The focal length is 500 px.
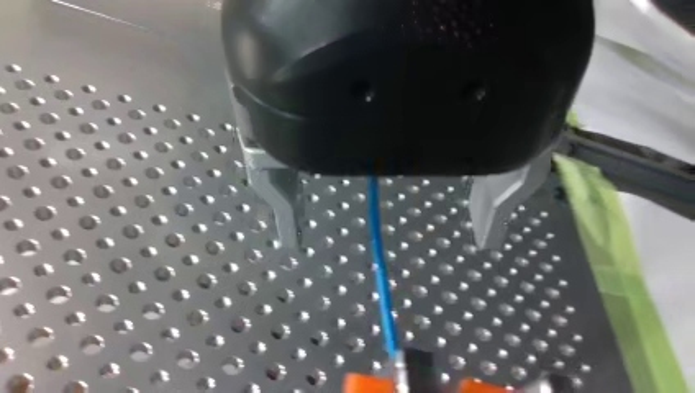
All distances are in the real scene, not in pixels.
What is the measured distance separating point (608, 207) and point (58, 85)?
40.1 cm

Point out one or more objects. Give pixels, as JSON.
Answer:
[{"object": "orange-tabbed clip", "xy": [372, 383]}, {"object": "thin blue cable", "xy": [381, 287]}]

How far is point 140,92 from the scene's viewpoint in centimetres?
30.5

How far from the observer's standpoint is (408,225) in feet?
1.055

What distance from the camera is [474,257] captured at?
0.326 meters

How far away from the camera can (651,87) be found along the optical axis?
60.7 cm

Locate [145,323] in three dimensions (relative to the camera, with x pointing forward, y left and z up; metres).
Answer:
(0.227, 0.094, -0.051)

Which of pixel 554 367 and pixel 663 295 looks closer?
pixel 554 367

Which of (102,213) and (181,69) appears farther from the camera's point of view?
(181,69)

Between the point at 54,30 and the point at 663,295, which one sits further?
the point at 663,295

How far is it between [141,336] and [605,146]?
43.8 cm

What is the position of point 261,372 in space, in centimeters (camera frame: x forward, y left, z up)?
(23.3, 4.3, -7.5)

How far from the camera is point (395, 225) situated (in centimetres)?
31.8

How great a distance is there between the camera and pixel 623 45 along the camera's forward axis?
64.6 cm

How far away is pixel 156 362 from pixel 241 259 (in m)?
0.066

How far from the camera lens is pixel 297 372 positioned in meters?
0.239

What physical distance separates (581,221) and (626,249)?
4.1cm

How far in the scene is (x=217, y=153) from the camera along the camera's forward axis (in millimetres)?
299
